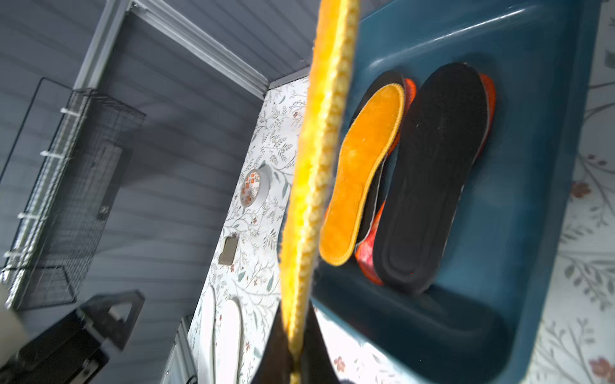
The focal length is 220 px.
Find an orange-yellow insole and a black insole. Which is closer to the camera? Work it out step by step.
Orange-yellow insole: pixel (370, 136), depth ≈ 27.7 cm
Black insole: pixel (445, 122), depth ≈ 22.1 cm
Compare the depths: 22.1 < 27.7
Answer: black insole
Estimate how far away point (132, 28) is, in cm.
50.9
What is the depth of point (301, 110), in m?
0.48
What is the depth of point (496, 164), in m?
0.20
